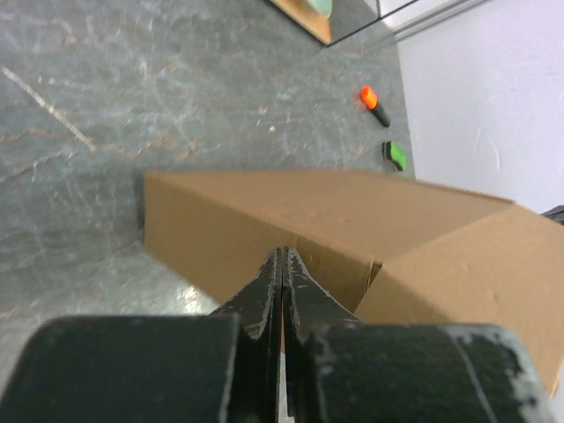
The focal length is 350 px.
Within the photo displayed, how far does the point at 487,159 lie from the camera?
0.74 metres

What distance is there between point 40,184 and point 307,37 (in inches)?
16.44

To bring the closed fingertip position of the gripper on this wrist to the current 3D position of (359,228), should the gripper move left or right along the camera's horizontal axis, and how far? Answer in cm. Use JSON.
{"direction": "right", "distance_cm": 3.7}

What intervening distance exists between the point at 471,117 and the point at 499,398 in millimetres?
858

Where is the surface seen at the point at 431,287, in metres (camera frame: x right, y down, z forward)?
(0.053, 0.028, 0.126)

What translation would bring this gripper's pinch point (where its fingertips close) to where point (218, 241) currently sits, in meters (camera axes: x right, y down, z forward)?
(-0.038, -0.002, 0.048)

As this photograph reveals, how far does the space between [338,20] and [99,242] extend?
1.794ft

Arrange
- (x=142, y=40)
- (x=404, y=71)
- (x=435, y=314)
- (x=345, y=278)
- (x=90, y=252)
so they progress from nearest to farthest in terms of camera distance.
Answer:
(x=435, y=314), (x=345, y=278), (x=90, y=252), (x=142, y=40), (x=404, y=71)

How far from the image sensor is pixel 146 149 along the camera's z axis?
0.28 metres

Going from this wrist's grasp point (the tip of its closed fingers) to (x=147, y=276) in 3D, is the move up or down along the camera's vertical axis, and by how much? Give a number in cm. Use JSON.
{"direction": "down", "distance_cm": 3.0}

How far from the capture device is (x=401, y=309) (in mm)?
125

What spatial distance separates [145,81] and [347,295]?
0.819ft

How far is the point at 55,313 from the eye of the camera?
8.44 inches

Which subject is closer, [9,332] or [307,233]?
[307,233]

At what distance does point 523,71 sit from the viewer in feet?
2.30

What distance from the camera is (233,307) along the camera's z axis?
0.278ft

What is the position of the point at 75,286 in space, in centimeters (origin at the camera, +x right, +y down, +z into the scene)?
(-13.9, 4.9, 22.5)

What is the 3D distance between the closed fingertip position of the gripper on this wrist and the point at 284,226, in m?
0.02

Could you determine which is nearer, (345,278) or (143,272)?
(345,278)

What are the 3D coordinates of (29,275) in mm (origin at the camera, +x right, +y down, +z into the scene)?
(-156, 38, 207)

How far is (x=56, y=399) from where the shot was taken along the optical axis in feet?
0.10

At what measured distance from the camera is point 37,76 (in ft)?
0.74

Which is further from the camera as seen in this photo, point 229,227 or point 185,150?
point 185,150

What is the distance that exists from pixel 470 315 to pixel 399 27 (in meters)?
0.90

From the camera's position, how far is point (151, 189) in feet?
0.80

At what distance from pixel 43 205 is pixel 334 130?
1.314 ft

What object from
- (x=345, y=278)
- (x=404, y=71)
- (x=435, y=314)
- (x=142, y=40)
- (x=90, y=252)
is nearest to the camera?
(x=435, y=314)
